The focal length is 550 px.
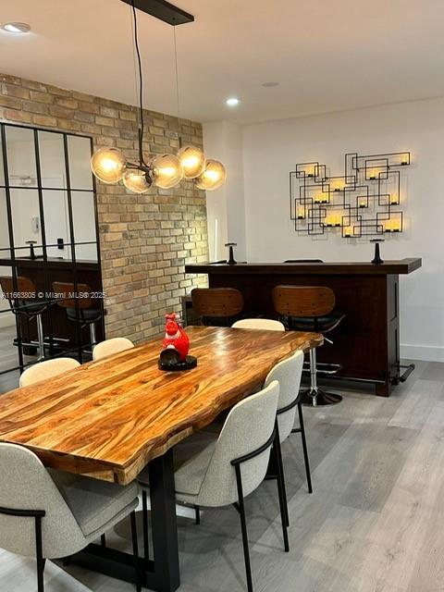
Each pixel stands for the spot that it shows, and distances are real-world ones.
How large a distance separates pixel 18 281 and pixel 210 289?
1.55m

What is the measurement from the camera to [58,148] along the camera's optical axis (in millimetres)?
4543

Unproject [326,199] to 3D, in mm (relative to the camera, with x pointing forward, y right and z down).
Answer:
(6121, 1167, -1074)

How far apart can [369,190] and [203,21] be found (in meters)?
3.25

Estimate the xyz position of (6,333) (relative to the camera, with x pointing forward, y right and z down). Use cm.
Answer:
(419, -164, 29)

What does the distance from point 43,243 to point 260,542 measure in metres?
2.87

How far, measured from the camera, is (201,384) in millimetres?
2590

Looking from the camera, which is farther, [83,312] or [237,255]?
[237,255]

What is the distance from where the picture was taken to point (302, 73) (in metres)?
4.33

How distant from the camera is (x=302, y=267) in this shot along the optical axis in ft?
15.8

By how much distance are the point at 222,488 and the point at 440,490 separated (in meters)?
1.54

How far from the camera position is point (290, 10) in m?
3.04

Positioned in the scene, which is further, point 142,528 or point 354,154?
point 354,154

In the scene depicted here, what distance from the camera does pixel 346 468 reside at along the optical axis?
341cm

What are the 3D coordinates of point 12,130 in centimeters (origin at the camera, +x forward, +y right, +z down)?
(413, -157, -124)

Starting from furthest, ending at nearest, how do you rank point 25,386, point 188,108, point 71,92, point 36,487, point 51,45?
point 188,108
point 71,92
point 51,45
point 25,386
point 36,487

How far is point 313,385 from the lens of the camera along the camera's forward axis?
15.1 ft

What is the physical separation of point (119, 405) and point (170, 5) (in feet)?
6.85

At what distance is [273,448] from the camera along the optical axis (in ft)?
9.52

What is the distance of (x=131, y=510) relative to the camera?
2.22 metres

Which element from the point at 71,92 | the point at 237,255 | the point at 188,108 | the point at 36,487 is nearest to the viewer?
the point at 36,487

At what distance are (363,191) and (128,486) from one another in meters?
4.56

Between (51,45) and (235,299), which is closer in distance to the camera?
(51,45)
